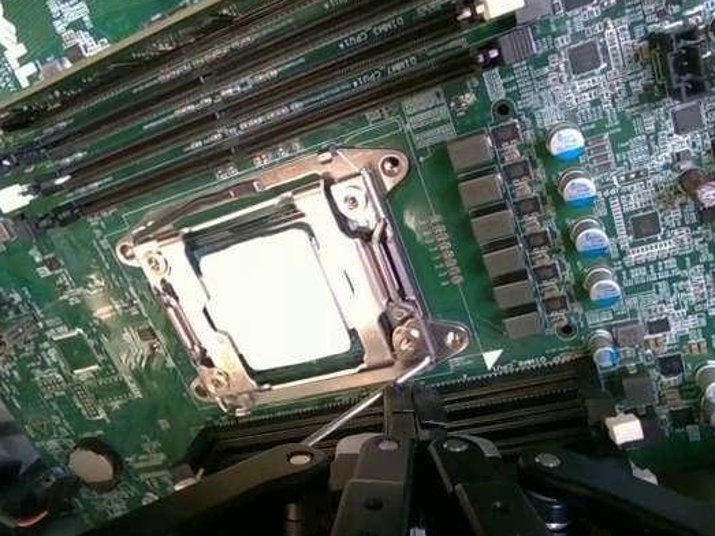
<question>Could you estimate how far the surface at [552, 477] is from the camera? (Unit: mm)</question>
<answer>Around 95 mm.</answer>
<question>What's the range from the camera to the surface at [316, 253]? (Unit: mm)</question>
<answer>Around 157 mm.</answer>
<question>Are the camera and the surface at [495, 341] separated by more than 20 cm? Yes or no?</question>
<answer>No.</answer>
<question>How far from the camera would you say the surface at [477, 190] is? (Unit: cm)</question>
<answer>Around 13.9 cm.</answer>
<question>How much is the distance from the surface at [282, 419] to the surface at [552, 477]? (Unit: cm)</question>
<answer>Around 11.7 cm.</answer>
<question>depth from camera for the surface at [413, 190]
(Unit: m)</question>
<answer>Around 0.150 m.</answer>
